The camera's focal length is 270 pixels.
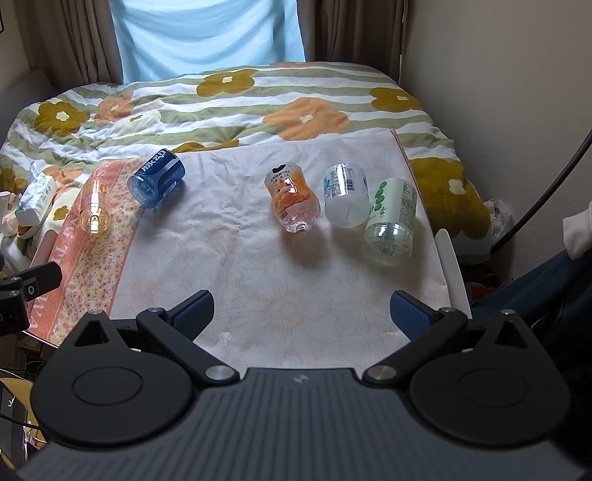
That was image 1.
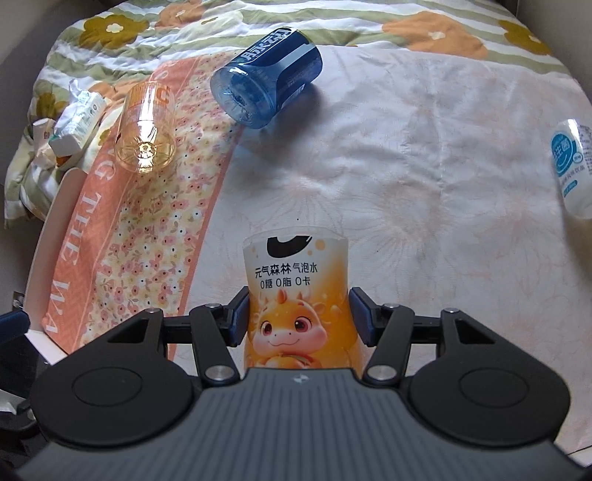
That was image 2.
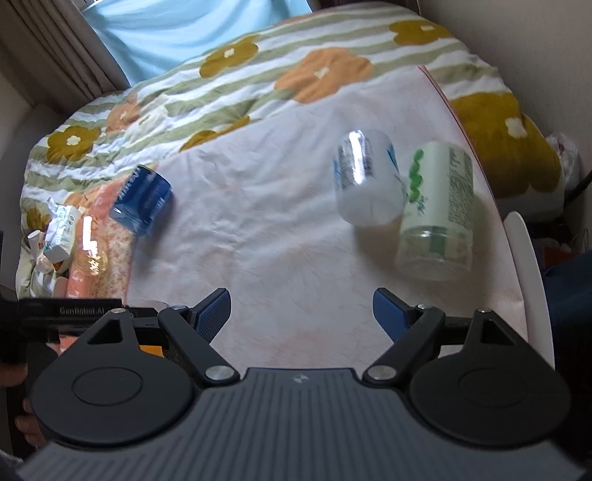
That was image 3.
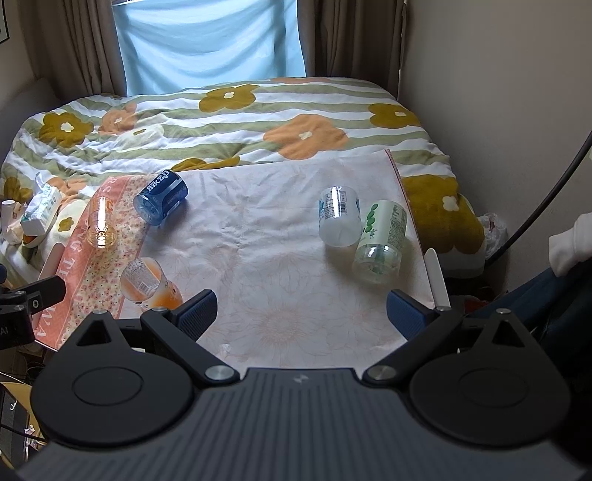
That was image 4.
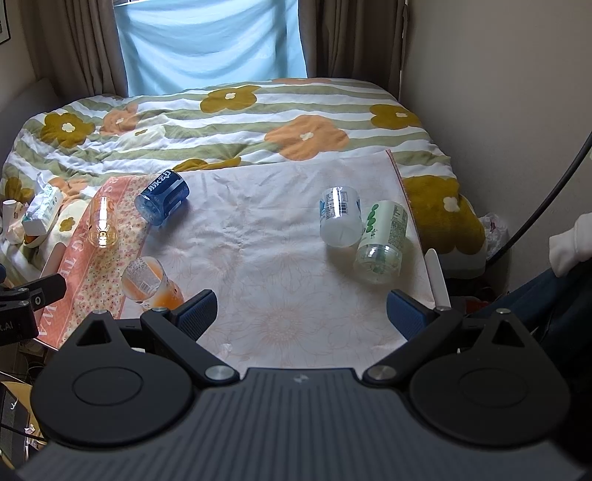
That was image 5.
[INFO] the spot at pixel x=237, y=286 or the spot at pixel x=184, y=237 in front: the spot at pixel x=237, y=286
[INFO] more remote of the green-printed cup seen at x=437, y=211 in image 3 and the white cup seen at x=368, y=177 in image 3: the white cup
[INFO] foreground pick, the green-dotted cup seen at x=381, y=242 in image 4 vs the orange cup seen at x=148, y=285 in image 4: the orange cup
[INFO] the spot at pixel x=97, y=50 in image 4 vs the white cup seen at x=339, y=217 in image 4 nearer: the white cup seen at x=339, y=217 in image 4
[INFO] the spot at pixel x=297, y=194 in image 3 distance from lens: 30.0 cm
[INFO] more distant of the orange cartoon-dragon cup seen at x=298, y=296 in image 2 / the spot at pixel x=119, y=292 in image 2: the spot at pixel x=119, y=292 in image 2
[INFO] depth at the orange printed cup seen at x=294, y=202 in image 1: 33.4 cm
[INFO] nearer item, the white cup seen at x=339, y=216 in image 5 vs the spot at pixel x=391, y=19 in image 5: the white cup seen at x=339, y=216 in image 5
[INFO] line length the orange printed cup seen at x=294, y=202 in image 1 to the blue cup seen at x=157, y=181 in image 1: 22.1 cm
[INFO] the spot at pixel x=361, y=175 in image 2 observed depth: 20.1 cm
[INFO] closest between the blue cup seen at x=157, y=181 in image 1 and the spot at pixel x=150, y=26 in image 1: the blue cup seen at x=157, y=181 in image 1
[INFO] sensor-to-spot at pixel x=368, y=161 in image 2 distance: 20.4 cm
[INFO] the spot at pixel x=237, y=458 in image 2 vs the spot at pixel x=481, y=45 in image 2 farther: the spot at pixel x=481, y=45 in image 2
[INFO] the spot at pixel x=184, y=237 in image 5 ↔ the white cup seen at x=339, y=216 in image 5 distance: 24.8 cm
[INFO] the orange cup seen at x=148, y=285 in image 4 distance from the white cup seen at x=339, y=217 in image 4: 25.6 cm
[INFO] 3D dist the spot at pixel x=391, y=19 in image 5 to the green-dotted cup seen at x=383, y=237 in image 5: 136.6 cm
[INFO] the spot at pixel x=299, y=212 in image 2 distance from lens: 19.8 cm
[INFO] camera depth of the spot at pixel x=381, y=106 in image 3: 32.3 cm
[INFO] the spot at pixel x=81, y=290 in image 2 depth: 20.3 cm
